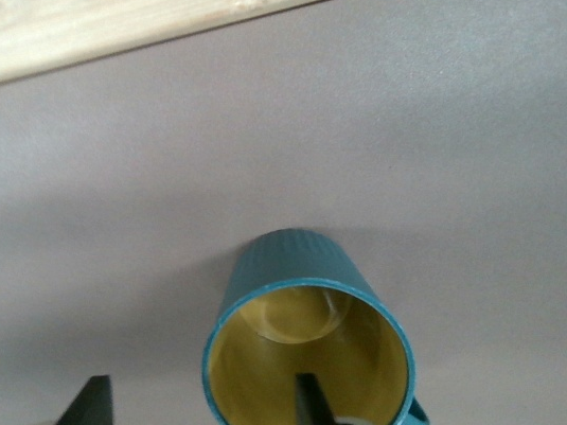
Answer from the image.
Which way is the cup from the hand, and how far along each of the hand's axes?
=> right 5 centimeters, then up 1 centimeter, then forward 8 centimeters
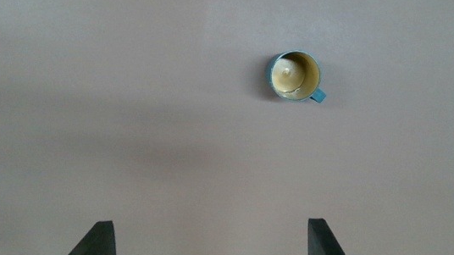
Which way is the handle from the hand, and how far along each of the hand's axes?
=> right 16 centimeters, then up 3 centimeters, then forward 38 centimeters
